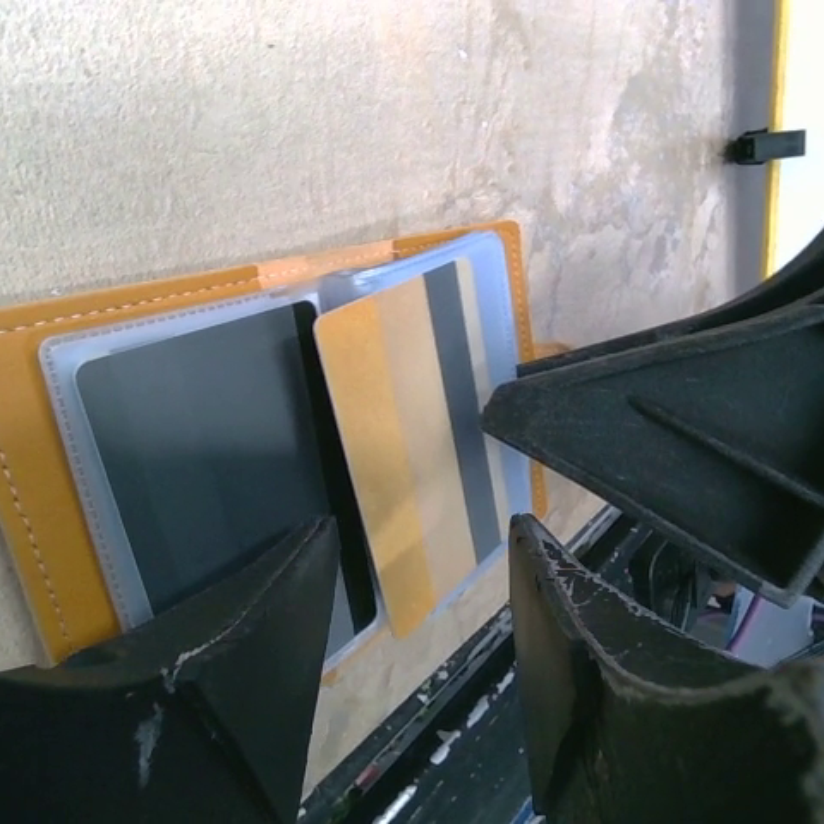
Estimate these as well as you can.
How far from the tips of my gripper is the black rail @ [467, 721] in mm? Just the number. 108
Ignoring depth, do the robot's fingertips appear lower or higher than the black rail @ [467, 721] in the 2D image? higher
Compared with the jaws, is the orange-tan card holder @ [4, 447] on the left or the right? left
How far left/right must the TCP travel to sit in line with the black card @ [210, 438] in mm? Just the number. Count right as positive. -41
